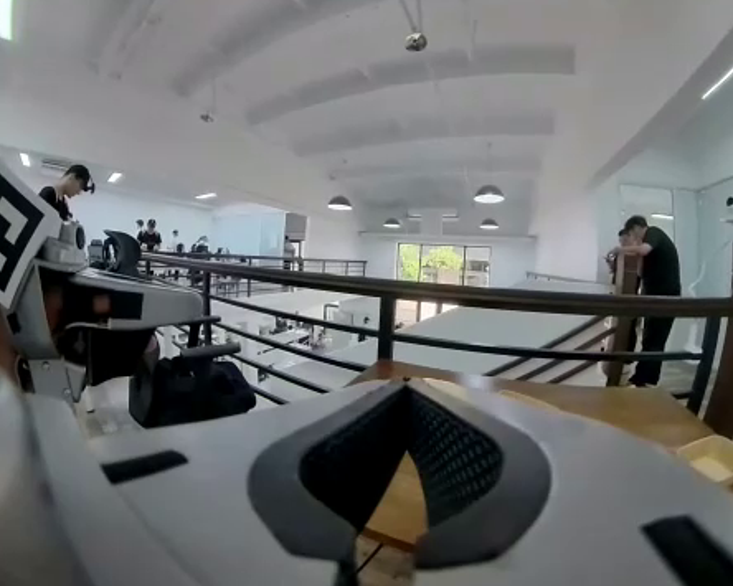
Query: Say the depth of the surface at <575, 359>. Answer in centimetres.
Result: 72.5 centimetres.
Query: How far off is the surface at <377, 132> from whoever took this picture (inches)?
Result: 168.4 inches.
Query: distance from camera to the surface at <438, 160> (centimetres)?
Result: 490.3 centimetres.
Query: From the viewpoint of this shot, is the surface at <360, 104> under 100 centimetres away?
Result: No.
